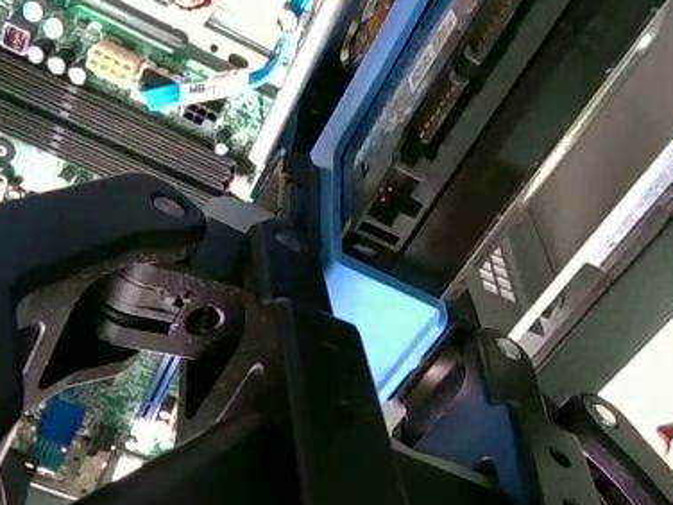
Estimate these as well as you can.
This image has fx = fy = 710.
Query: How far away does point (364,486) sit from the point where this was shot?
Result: around 7.1 cm
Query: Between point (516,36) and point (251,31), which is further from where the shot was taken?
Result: point (251,31)
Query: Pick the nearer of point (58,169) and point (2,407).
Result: point (2,407)
